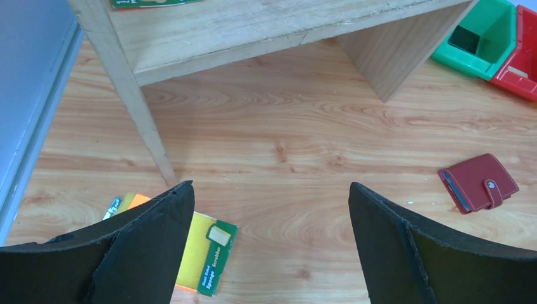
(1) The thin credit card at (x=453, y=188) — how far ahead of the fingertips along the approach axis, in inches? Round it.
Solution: 6in
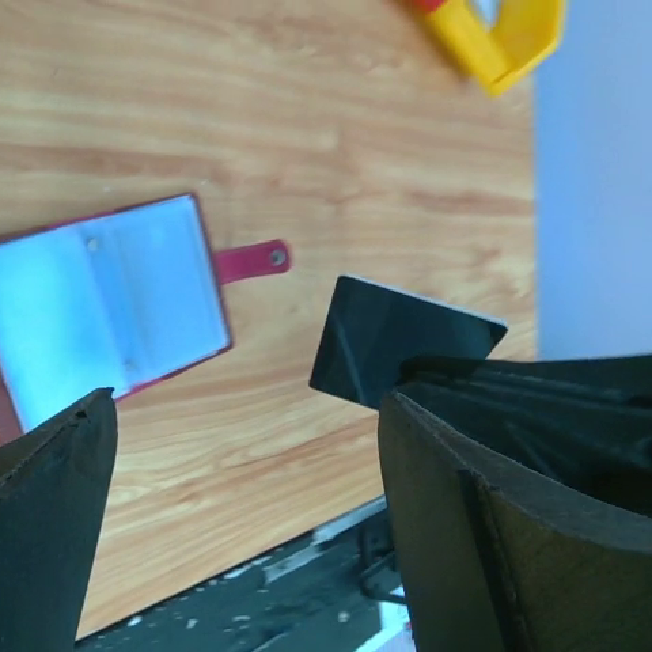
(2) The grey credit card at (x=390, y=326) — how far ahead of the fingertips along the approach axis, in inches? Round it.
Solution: 2in
